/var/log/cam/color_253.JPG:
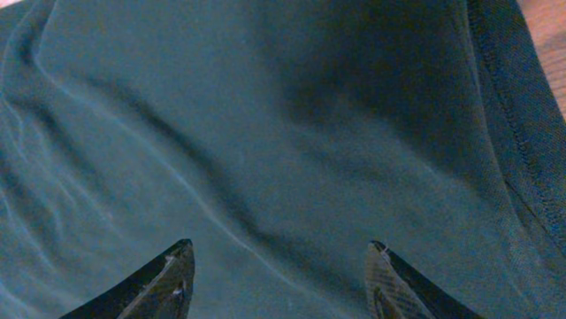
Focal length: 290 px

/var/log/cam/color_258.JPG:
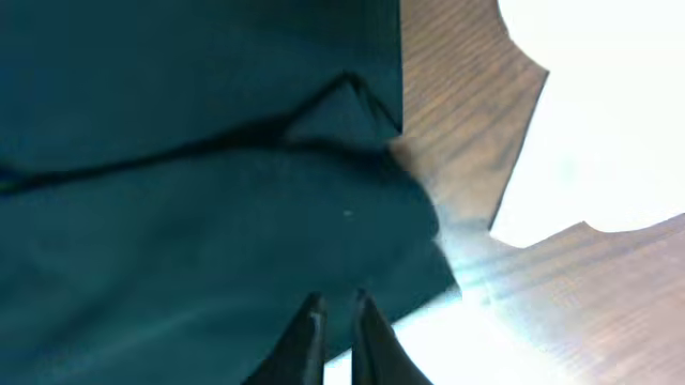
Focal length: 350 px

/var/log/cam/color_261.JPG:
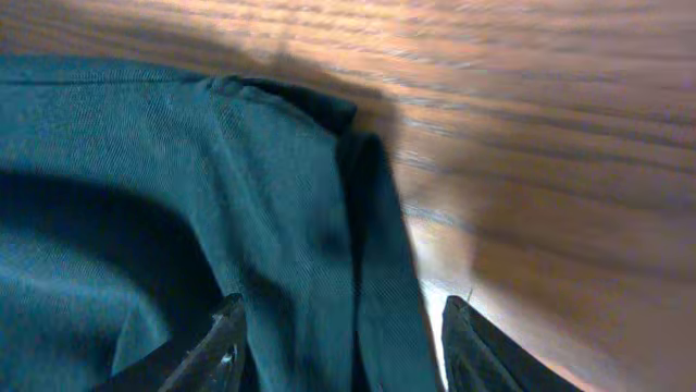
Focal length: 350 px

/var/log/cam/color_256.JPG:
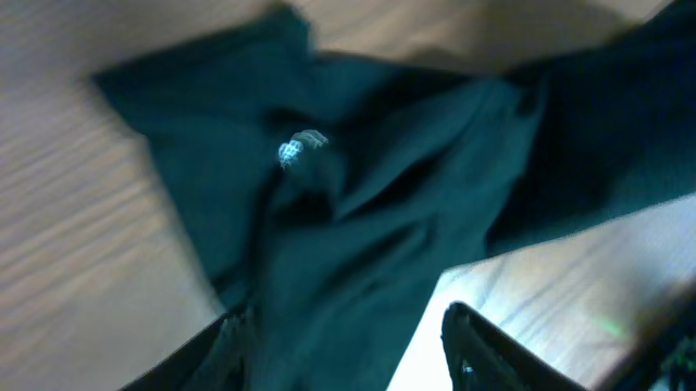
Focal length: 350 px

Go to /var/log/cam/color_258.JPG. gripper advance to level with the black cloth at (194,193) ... 5.7 inches.
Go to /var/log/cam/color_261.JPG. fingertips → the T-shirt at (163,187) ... 4.4 inches.
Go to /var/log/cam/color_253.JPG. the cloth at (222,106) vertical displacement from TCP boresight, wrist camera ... 1.0 inches up.
